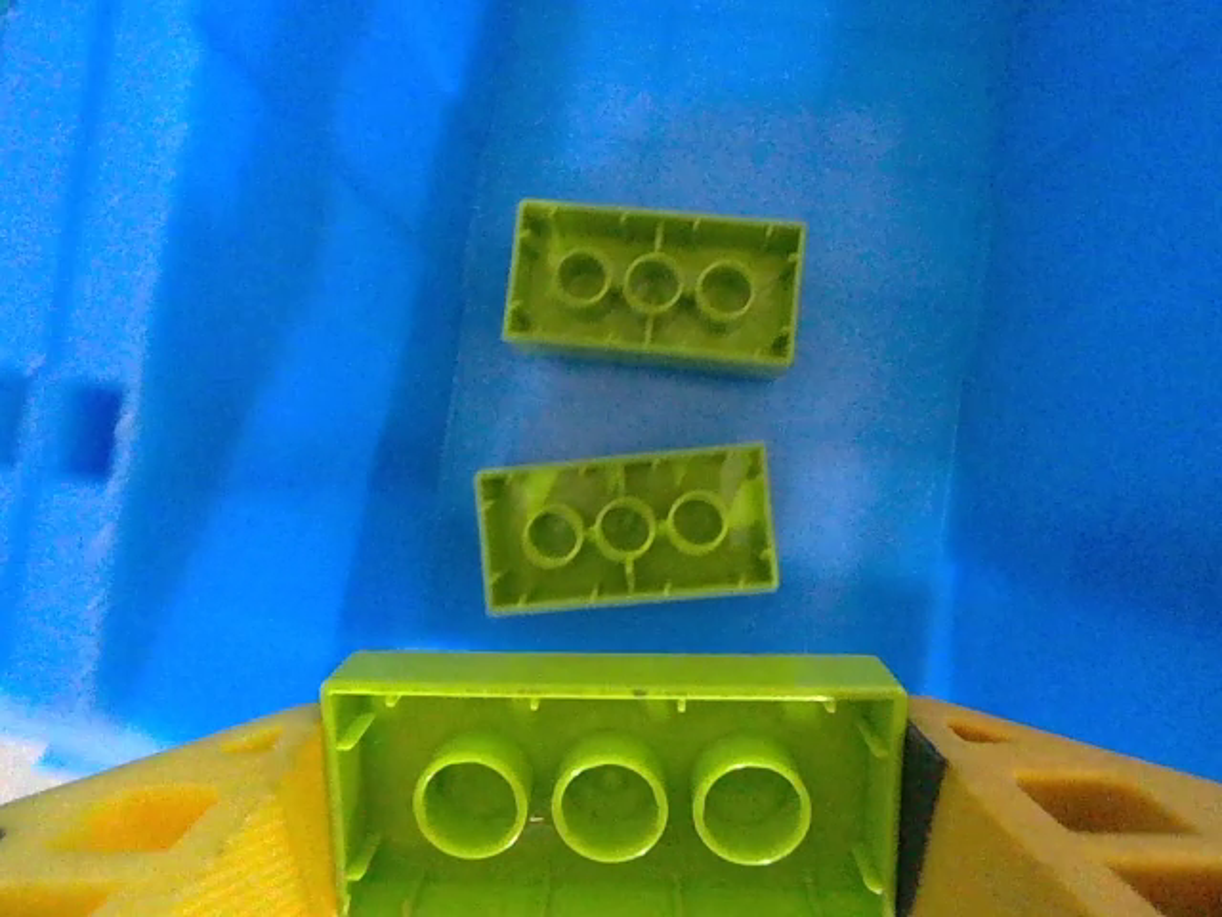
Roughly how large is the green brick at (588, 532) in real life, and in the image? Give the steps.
True size ≈ 6.4 cm
Edges: (482, 542), (771, 516)
Size in the image = sqrt((771 - 482)^2 + (542 - 516)^2) = 290 px
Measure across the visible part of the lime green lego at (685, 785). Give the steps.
True size ≈ 6.2 cm
Edges: (329, 785), (898, 785)
Size in the image = 898 - 329 = 569 px
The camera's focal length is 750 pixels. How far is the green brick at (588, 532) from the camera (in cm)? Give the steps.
Distance from the camera = focal length * true size / size in the image = 750 * 6.4 / 290 = 16.6 cm
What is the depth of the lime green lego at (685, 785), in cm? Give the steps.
Distance from the camera = focal length * true size / size in the image = 750 * 6.2 / 569 = 8.2 cm
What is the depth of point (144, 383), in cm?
8.6
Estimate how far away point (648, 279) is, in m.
0.171
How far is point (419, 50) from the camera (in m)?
0.148
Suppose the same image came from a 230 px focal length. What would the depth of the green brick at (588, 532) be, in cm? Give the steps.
Distance from the camera = focal length * true size / size in the image = 230 * 6.4 / 290 = 5.1 cm
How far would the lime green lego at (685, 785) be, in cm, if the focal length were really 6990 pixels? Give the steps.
Distance from the camera = focal length * true size / size in the image = 6990 * 6.2 / 569 = 76.2 cm
